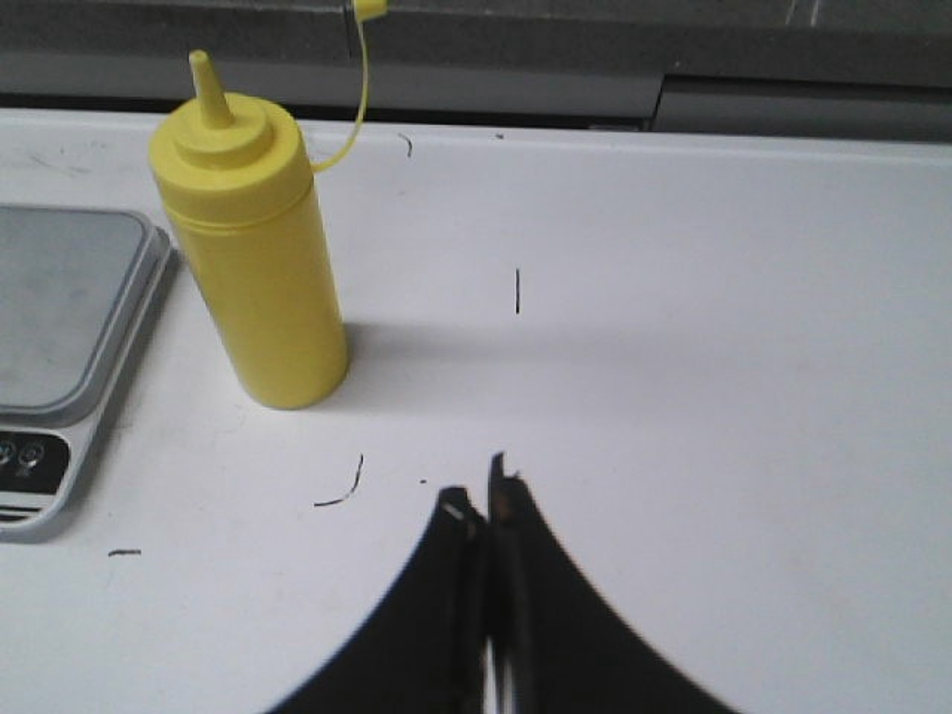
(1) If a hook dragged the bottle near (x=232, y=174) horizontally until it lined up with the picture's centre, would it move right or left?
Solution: right
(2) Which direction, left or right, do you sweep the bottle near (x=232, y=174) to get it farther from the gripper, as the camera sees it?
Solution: left
